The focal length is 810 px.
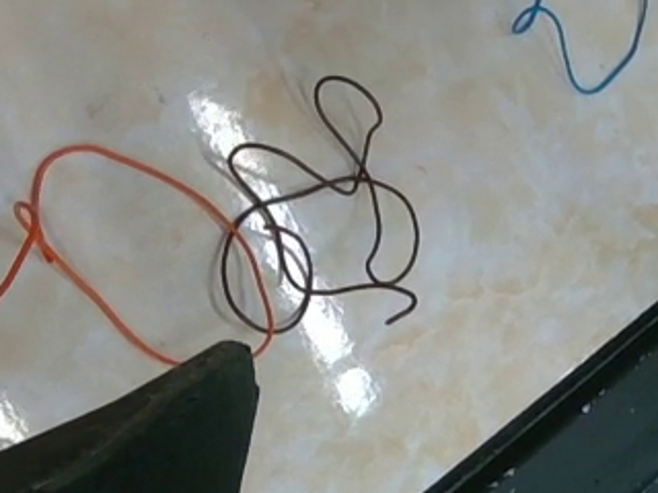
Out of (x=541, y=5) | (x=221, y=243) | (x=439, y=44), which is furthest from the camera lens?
(x=541, y=5)

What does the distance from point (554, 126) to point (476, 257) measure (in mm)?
77

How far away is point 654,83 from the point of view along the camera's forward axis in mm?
404

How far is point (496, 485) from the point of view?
0.36 m

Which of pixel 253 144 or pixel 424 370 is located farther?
pixel 424 370

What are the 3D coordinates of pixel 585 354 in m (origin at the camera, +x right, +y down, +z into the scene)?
(0.127, 0.054, 0.387)

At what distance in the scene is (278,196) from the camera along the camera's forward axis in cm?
31.2

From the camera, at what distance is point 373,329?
33.2cm

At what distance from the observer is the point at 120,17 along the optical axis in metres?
0.28

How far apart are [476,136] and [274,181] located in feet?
0.32

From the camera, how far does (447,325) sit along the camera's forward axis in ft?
1.14

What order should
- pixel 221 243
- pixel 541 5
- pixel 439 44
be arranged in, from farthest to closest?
1. pixel 541 5
2. pixel 439 44
3. pixel 221 243

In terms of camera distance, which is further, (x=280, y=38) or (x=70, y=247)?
(x=280, y=38)

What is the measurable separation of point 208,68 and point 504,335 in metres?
0.17

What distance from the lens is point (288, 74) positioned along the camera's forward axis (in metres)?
0.31

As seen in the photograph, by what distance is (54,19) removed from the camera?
27.7cm

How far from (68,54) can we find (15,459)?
207 mm

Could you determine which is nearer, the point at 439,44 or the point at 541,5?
the point at 439,44

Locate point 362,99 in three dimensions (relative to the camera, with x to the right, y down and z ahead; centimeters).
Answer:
(1.4, -5.9, 32.7)

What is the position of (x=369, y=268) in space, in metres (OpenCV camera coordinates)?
(0.016, 0.009, 0.319)

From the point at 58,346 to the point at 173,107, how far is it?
8.9 centimetres

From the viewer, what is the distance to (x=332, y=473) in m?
0.33

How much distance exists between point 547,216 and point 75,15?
0.22m
